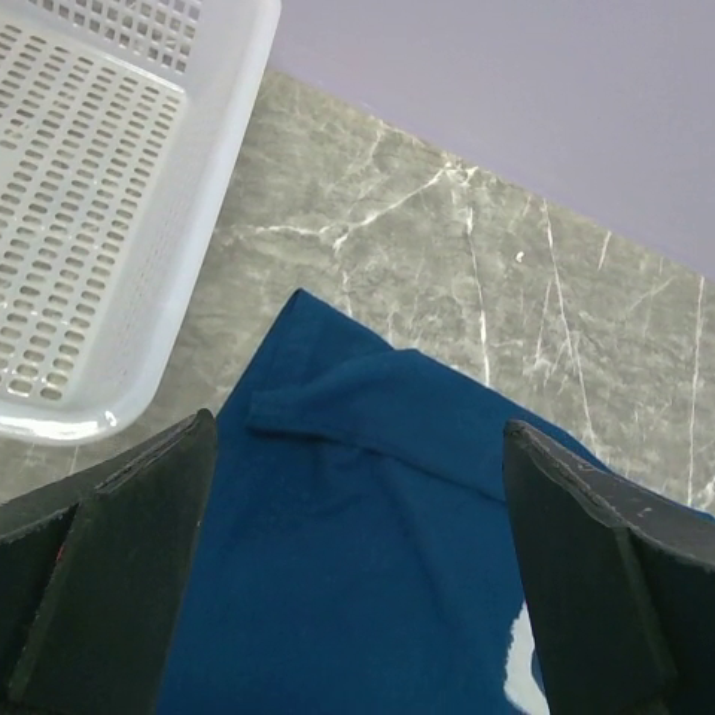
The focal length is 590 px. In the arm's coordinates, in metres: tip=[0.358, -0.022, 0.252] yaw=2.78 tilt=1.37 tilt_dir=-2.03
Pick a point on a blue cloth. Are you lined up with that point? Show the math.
Blue cloth: pixel (355, 587)
Going straight down, the gripper lands at: (192, 551)
Gap right in the picture ≈ 0.105 m
Gap up in the picture ≈ -0.013 m
Picture right, in the arm's axes = (cos(yaw), sin(yaw)) = (cos(2.78), sin(2.78)) = (-0.935, 0.354)
Picture up, in the arm's axes = (-sin(yaw), cos(yaw)) = (-0.354, -0.935)
Move = gap right × picture right + gap up × picture up = 0.105 × (-0.935, 0.354) + (-0.013) × (-0.354, -0.935) = (-0.094, 0.049) m
Target = tip + move = (0.358, -0.022) + (-0.094, 0.049) = (0.264, 0.027) m
Distance to move = √((-0.094)² + 0.049²) = 0.106 m
Lined up (within 0.02 m)? 0.106 ≥ 0.02, so no
